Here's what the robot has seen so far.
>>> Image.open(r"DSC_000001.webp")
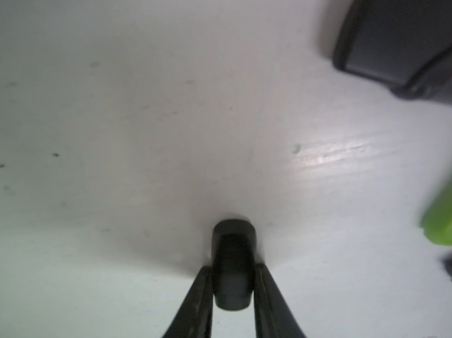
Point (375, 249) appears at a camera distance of 7.9 centimetres.
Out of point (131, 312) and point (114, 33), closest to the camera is point (114, 33).
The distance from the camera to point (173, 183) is 6.6 centimetres.
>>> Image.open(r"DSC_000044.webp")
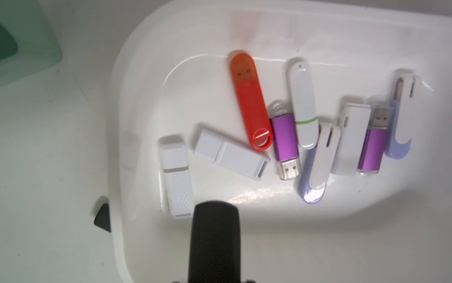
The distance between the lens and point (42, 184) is 17.3 centimetres.
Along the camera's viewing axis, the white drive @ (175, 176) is 18.0 centimetres out.
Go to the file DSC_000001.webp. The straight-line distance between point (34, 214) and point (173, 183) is 5.8 centimetres.
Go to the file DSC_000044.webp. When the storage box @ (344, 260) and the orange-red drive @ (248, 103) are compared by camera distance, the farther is the storage box.
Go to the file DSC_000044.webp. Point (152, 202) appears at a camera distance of 18.9 centimetres.
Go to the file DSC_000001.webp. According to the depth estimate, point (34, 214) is 7.6 centimetres from the camera.
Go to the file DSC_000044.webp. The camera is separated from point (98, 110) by 16.8 centimetres.
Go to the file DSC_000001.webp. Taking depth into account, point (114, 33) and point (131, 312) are 13.6 centimetres apart.
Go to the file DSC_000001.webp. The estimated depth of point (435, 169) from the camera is 5.7 centimetres.
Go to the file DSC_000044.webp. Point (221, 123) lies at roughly 18.1 centimetres from the camera.
